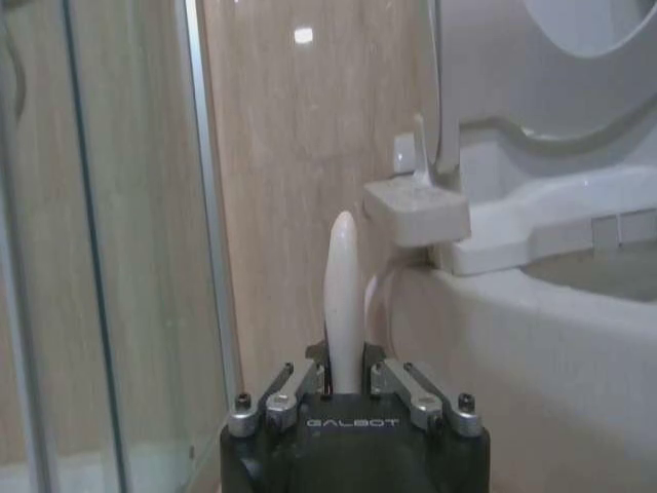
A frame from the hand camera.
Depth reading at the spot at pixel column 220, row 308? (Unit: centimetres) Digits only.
70.3
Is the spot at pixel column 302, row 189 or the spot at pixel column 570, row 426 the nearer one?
spot at pixel column 570, row 426
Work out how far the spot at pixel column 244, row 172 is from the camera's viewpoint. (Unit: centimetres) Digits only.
75.2
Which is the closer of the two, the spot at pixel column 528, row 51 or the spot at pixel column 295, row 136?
spot at pixel column 528, row 51
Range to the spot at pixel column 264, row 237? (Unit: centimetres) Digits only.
74.7
